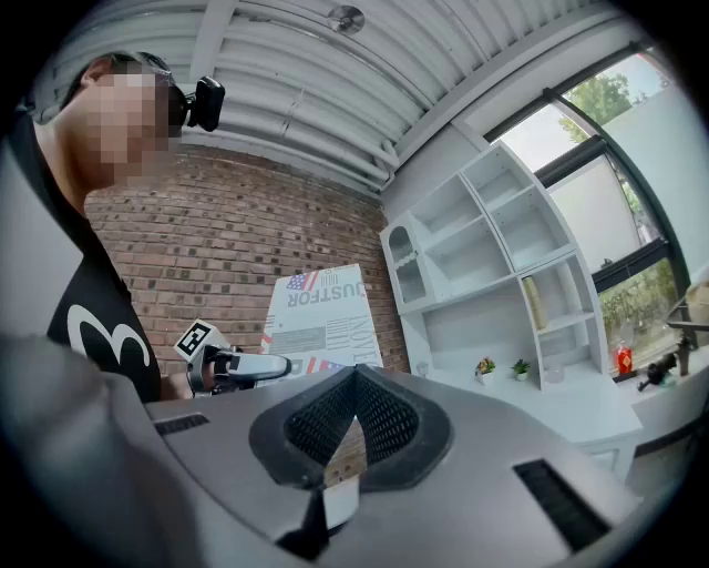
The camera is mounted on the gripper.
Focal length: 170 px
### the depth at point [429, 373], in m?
0.915 m

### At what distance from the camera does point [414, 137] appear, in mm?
1256 mm

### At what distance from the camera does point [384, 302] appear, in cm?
119.9 cm

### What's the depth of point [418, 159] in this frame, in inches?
54.1 in

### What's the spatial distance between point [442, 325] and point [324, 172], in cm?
161.4 cm

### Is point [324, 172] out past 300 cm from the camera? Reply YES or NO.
NO

